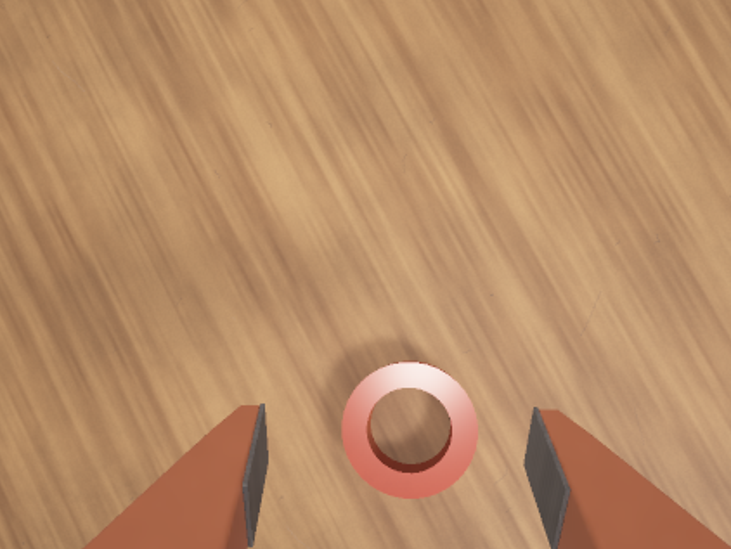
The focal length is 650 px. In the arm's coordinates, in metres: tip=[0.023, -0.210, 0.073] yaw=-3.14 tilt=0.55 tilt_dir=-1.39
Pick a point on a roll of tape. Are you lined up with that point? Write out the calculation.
Roll of tape: pixel (392, 470)
Spot straight below the gripper: (409, 396)
Offset right in the image ≈ -0.005 m
Offset up in the image ≈ -0.026 m
Image right, in the arm's axes = (cos(yaw), sin(yaw)) = (cos(-3.14), sin(-3.14)) = (-1.000, -0.002)
Image up, in the arm's axes = (-sin(yaw), cos(yaw)) = (0.002, -1.000)
Move = offset right * image right + offset up * image up = -0.005 * (-1.000, -0.002) + (-0.026) * (0.002, -1.000) = (0.005, 0.026) m
Target = tip + move = (0.023, -0.210) + (0.005, 0.026) = (0.028, -0.184) m
Distance to move = sqrt(0.005^2 + 0.026^2) = 0.026 m
Lined up (within 0.02 m)? 0.026 >= 0.02, so no
